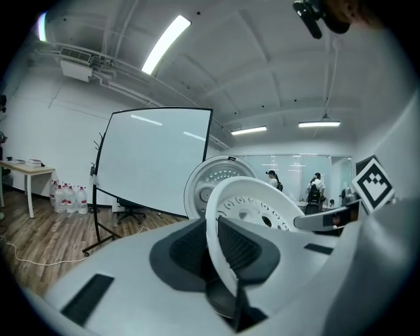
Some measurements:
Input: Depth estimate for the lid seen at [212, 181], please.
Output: 30 centimetres or so.
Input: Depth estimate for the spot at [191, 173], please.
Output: 71 centimetres or so.
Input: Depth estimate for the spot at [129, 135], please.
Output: 74 centimetres or so.
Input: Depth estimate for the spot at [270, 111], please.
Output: 269 centimetres or so.
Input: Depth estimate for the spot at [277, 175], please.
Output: 324 centimetres or so.
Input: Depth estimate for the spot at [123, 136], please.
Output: 74 centimetres or so.
